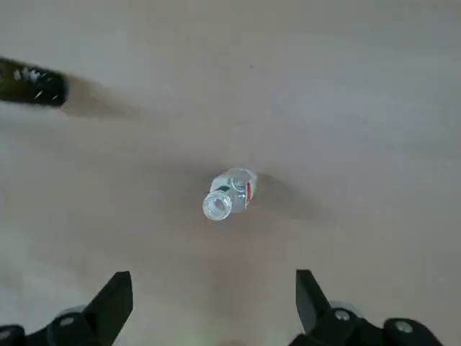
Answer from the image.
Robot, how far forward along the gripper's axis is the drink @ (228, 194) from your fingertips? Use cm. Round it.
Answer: 26
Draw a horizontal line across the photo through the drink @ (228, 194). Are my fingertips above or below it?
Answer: below
